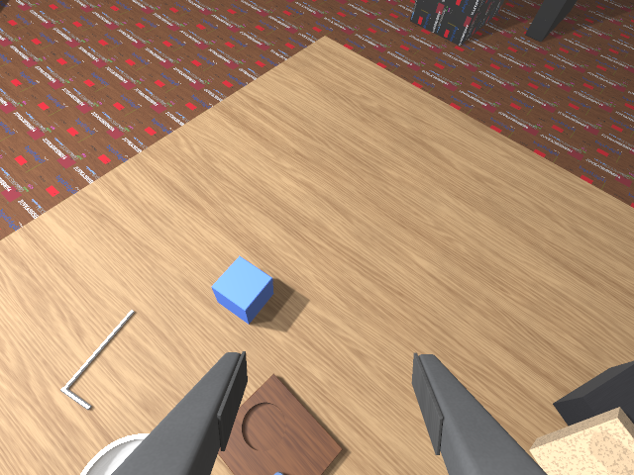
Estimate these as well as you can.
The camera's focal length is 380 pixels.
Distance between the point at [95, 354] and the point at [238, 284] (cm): 14.3
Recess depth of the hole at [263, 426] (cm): 0.5
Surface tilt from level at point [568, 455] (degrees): 51
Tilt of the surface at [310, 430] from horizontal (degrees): 0
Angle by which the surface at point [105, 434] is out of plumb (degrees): 90
